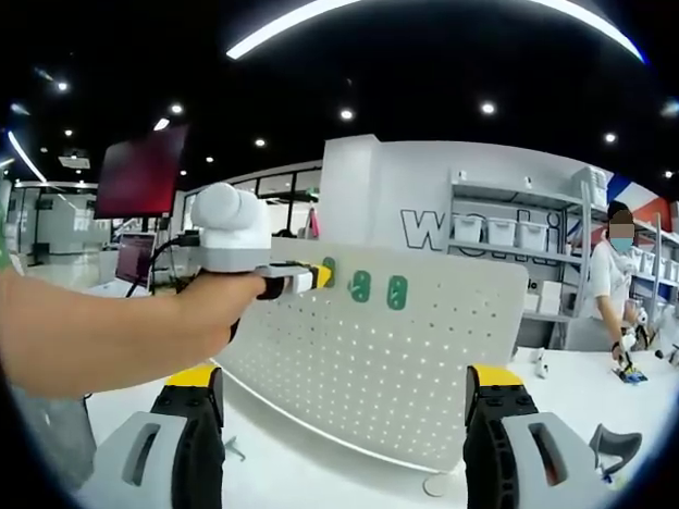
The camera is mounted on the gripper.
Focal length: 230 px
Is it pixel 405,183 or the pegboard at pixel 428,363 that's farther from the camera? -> pixel 405,183
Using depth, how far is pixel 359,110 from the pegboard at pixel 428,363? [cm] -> 333.5
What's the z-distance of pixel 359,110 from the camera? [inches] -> 109.5
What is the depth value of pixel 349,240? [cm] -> 276.0
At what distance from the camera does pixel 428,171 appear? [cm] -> 253.1
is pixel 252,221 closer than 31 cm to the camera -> yes
